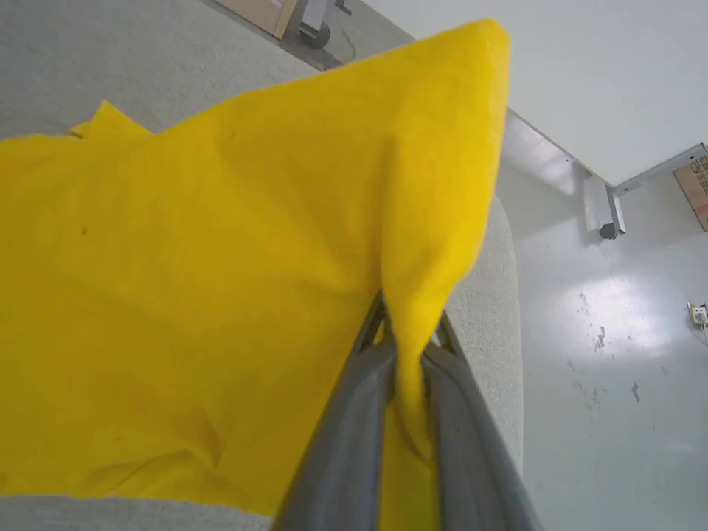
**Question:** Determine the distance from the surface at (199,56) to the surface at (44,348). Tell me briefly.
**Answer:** About 0.213 metres, straight-line.

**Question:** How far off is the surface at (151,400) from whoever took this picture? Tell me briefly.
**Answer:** About 0.134 metres.

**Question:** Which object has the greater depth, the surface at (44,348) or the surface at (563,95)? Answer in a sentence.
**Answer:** The more distant is the surface at (563,95).

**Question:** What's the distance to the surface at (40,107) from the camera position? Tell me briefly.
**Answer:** Around 0.197 metres.

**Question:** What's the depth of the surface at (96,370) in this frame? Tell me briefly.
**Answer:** Close to 0.137 metres.

